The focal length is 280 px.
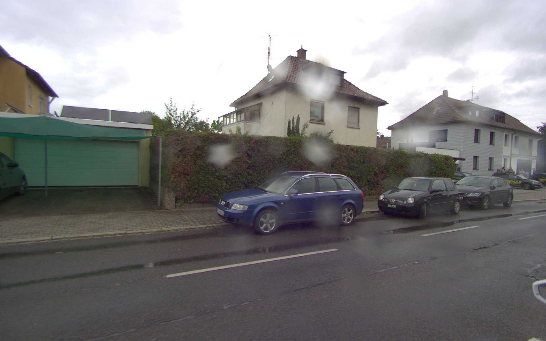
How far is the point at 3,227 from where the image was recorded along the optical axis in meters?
6.18

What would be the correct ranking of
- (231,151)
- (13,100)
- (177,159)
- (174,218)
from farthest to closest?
(13,100), (231,151), (177,159), (174,218)

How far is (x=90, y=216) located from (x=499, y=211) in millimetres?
14367

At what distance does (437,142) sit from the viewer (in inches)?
1236

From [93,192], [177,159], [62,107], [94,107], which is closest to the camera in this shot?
[177,159]

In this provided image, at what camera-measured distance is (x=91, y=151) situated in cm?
1254

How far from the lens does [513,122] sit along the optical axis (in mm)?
38323

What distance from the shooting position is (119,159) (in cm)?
1311

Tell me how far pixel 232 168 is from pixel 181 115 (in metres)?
9.31

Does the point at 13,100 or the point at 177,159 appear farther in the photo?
the point at 13,100

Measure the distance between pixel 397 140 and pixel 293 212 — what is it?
107 feet

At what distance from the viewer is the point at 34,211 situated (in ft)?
25.2

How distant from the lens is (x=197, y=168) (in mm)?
9290

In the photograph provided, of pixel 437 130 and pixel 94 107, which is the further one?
pixel 437 130

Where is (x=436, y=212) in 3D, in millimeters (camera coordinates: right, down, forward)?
(6166, 1457, 10700)

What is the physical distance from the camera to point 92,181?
1262 cm

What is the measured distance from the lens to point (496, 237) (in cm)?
675

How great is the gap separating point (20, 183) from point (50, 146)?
2.56 meters

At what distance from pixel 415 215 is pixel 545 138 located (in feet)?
325

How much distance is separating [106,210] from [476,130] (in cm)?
3609

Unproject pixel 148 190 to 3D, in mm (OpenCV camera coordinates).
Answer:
(-5479, 736, 12154)

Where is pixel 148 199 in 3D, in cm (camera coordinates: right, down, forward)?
(-463, 94, 1029)
